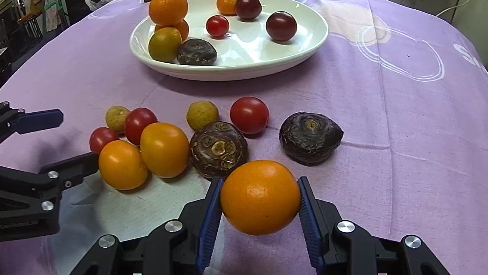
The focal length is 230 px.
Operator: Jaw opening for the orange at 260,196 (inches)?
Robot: 1.4 in
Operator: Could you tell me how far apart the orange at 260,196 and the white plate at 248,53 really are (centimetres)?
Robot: 20.3 cm
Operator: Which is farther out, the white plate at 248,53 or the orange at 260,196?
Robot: the white plate
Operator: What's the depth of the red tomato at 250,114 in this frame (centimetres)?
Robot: 17.5 cm
